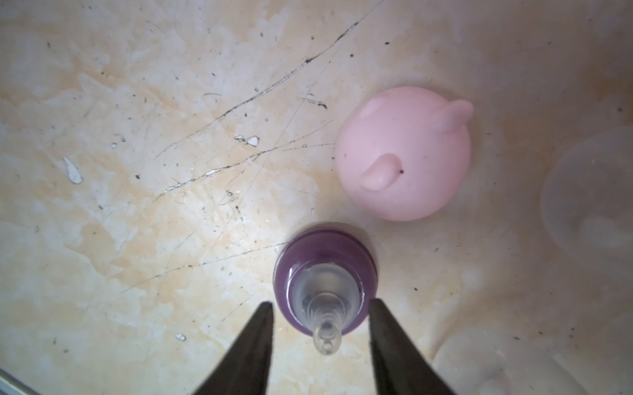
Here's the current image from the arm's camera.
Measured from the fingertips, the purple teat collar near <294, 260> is 0.040 m away.
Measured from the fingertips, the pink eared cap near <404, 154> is 0.075 m away.
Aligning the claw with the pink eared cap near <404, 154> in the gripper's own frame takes 0.035 m to the right and 0.060 m up.
